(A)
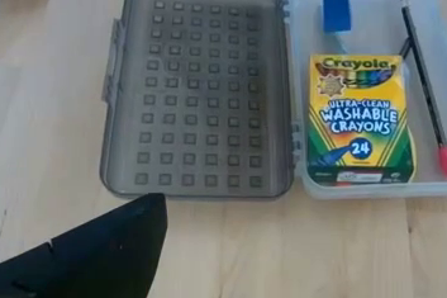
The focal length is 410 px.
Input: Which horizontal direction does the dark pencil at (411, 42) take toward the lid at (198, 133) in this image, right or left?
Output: left
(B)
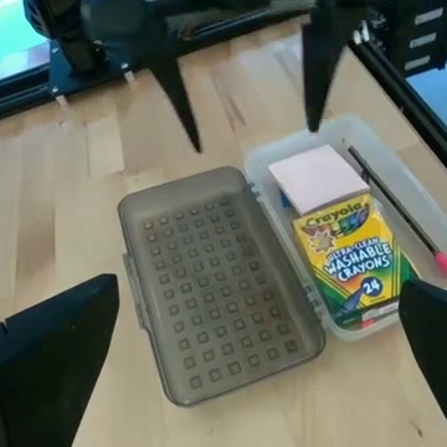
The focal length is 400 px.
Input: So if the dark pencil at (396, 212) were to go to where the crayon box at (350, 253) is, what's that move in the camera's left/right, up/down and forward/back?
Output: 6.7 centimeters to the left, 3.6 centimeters down, 6.9 centimeters back
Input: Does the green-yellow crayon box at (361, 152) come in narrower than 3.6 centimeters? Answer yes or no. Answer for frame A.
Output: no
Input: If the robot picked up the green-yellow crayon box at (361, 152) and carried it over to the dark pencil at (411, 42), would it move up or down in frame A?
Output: up
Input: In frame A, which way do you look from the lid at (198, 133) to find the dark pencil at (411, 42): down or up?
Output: up
